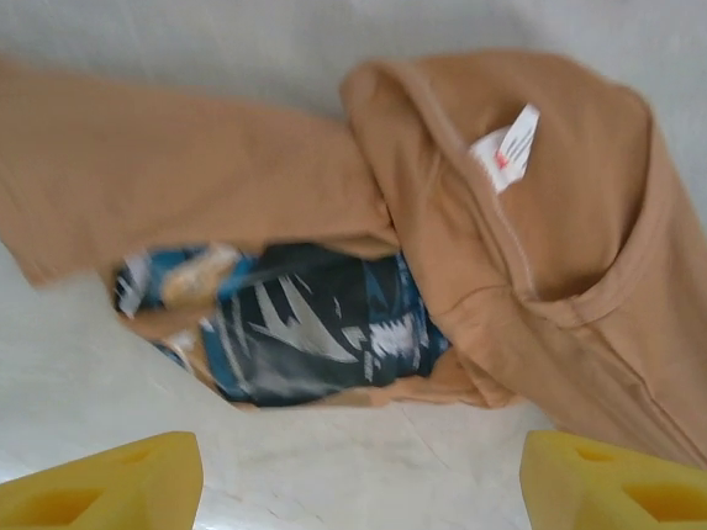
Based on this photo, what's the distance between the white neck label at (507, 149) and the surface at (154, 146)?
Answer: about 6.0 inches
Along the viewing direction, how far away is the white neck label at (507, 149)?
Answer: about 8.7 inches
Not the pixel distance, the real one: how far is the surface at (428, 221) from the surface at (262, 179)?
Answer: about 3.1 inches
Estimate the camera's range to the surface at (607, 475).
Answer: about 2.7 inches
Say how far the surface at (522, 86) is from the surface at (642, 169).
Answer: about 2.8 inches
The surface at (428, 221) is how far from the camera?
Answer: about 9.1 inches
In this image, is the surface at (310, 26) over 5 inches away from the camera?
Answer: yes
